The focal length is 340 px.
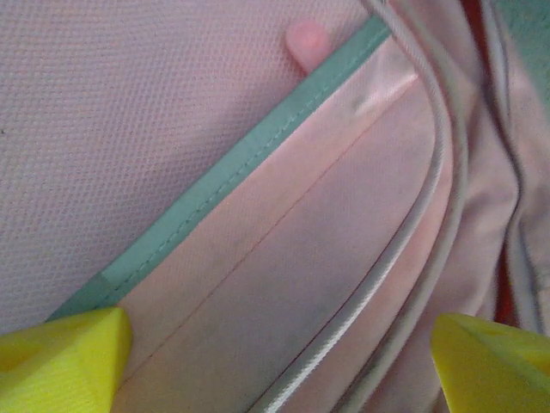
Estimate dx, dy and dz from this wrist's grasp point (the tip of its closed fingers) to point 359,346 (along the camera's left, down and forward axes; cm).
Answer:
(-2.5, 0.9, 1.0)

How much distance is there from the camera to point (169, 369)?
3.55 inches

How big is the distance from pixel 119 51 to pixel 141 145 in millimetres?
29

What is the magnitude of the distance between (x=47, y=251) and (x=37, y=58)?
0.173 ft

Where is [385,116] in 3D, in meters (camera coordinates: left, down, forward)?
(-0.037, -0.030, 0.113)

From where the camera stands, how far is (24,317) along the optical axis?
8.5 centimetres

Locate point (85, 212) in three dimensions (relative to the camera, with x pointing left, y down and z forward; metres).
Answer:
(0.052, 0.002, 0.092)

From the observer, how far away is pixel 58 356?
2.61 inches

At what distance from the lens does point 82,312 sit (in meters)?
0.09

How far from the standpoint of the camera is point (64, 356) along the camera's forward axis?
0.07 metres

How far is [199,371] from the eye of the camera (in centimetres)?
9.1

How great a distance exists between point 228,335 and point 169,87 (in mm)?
75

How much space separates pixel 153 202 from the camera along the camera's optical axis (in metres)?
0.10

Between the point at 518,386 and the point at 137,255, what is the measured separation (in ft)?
0.29

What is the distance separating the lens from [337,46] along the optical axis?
0.355ft

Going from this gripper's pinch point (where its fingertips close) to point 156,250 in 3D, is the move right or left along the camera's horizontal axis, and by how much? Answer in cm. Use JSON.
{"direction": "left", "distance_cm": 3.3}

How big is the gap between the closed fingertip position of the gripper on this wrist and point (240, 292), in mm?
15

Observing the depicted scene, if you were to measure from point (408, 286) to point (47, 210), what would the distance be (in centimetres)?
11.1

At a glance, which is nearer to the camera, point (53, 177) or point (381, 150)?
point (53, 177)

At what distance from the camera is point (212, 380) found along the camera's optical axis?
91mm

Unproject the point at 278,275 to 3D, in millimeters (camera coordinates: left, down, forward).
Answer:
(-1, 21, 99)

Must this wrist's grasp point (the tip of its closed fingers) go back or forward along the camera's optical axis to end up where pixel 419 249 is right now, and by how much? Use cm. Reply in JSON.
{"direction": "forward", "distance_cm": 2.0}
